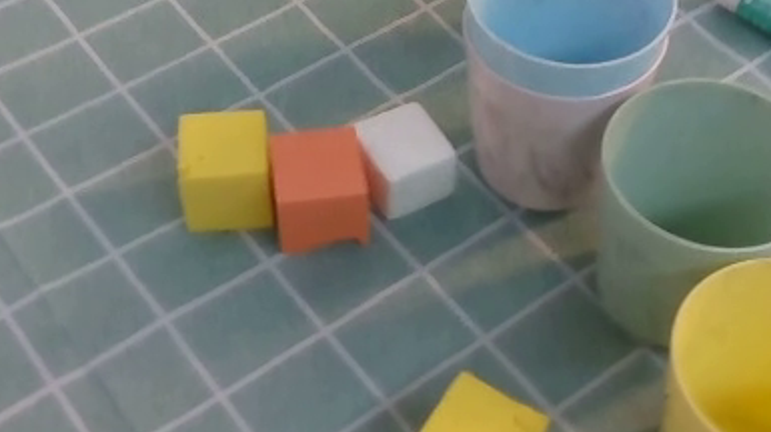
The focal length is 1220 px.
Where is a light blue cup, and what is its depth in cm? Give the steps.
Location: (569, 1)
Edges: (467, 4), (673, 17)
Apparent span = √((673 - 467)² + (17 - 4)²) = 206 px
True span ≈ 7.7 cm
Distance from the camera = focal length · true span / apparent span = 1220 · 7.7 / 206 = 45.6 cm
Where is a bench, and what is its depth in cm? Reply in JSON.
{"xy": [13, 421], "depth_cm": 44.9}
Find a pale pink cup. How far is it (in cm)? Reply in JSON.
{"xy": [541, 145], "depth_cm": 46.3}
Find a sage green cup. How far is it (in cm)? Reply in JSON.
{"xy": [709, 207], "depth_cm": 48.6}
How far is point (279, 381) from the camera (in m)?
0.458
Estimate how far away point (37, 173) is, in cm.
51.9
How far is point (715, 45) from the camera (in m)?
0.569
